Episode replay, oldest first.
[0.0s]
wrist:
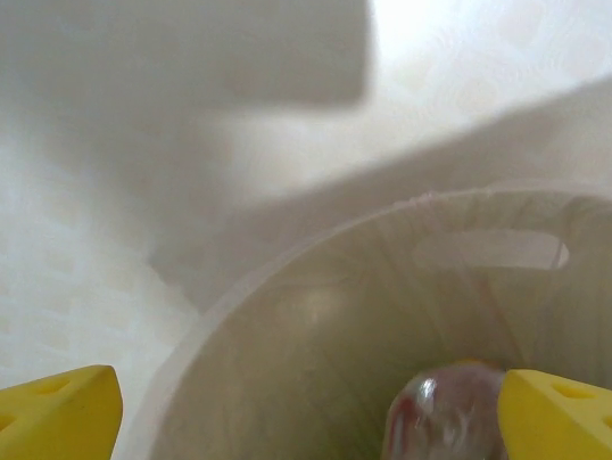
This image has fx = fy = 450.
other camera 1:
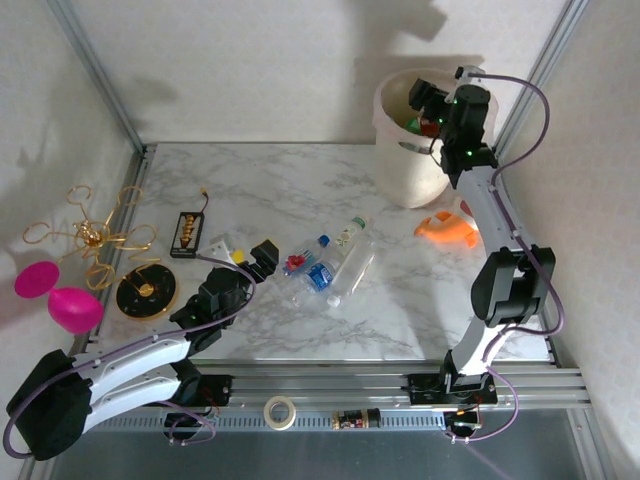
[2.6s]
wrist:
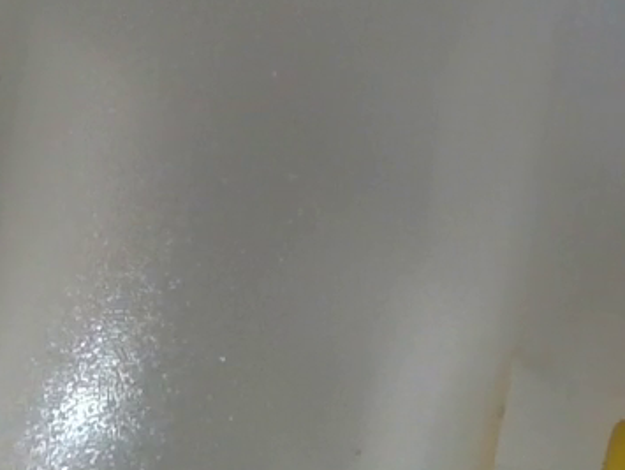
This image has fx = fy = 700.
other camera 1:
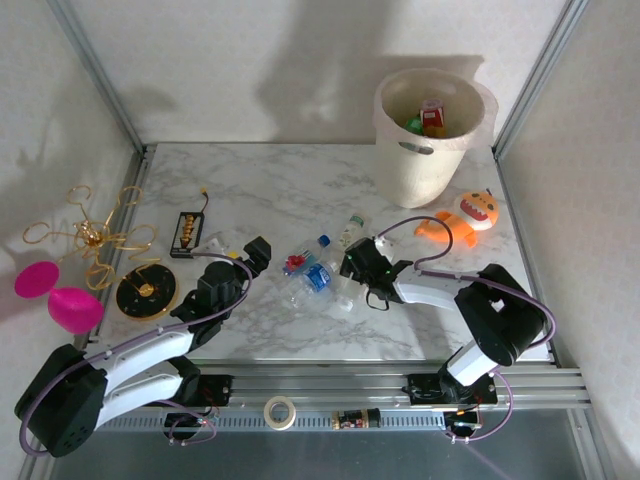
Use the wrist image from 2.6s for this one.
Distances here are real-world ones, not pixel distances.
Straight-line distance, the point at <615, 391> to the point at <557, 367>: 0.8 cm.
